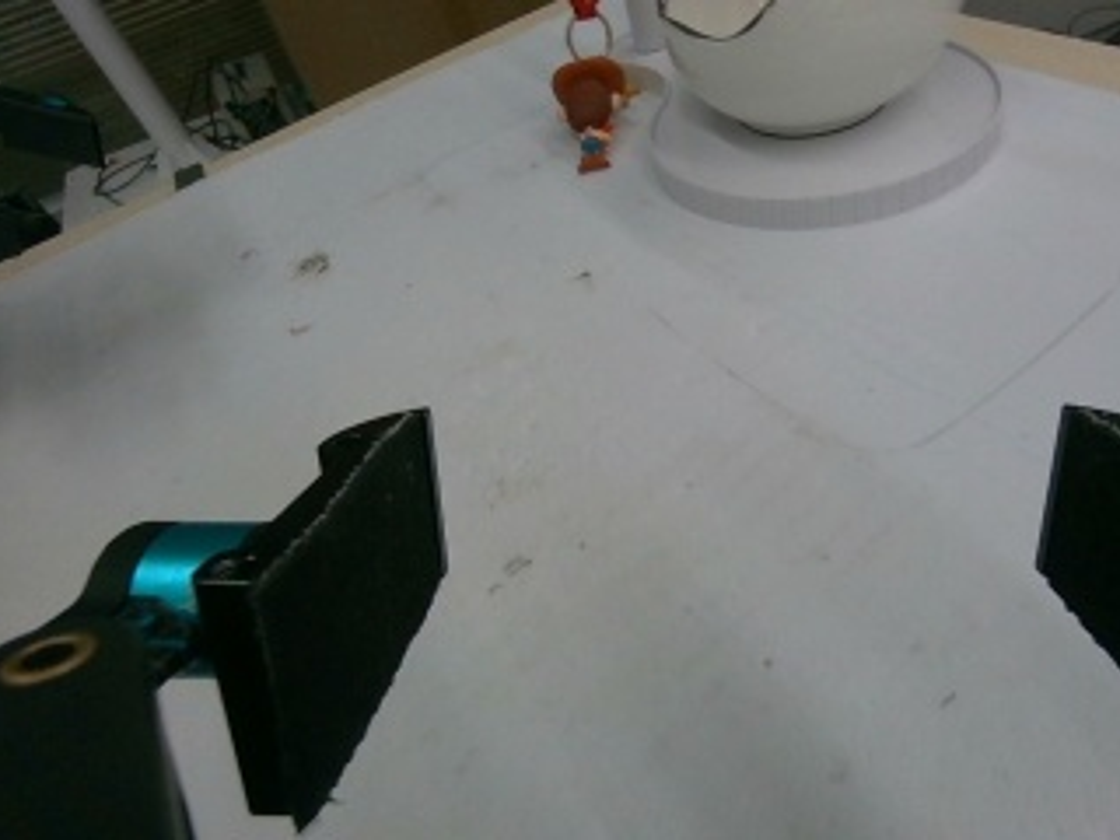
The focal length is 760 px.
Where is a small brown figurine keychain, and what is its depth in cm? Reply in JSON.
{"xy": [593, 89], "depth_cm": 40.7}
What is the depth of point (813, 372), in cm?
26.4
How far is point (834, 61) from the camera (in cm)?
29.9
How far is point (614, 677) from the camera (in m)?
0.202
